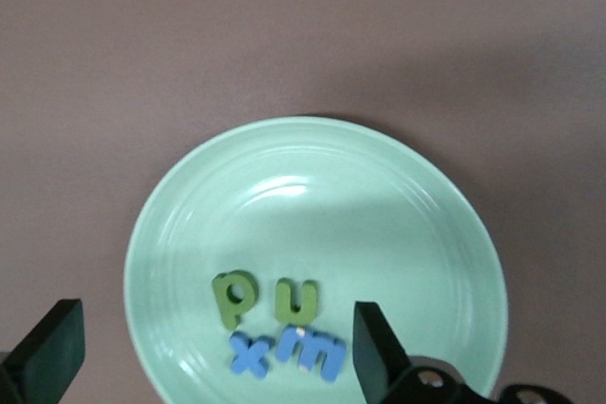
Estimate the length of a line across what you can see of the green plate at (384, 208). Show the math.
Actual size: about 19.6 cm
Edge pixels: (127, 315), (487, 232)
Apparent size = sqrt((487 - 127)^2 + (315 - 232)^2) = 369 px
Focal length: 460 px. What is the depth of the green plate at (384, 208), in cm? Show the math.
Depth = focal length * actual size / apparent size = 460 * 19.6 / 369 = 24.4 cm
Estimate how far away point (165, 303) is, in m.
0.271
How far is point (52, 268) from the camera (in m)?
0.303
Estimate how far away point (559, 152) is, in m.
0.228
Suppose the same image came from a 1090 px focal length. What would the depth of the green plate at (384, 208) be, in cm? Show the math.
Depth = focal length * actual size / apparent size = 1090 * 19.6 / 369 = 57.9 cm
